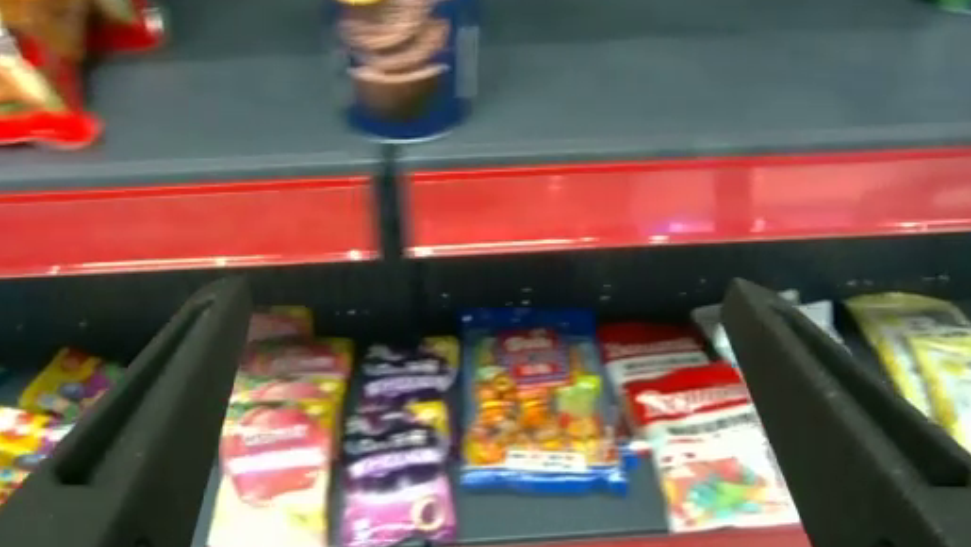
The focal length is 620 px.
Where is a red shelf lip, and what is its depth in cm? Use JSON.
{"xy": [753, 198], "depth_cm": 29.5}
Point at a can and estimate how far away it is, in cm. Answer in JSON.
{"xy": [404, 16], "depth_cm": 26.7}
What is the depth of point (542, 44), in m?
0.398
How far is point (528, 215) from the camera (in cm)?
29.5
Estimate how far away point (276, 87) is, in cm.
36.1
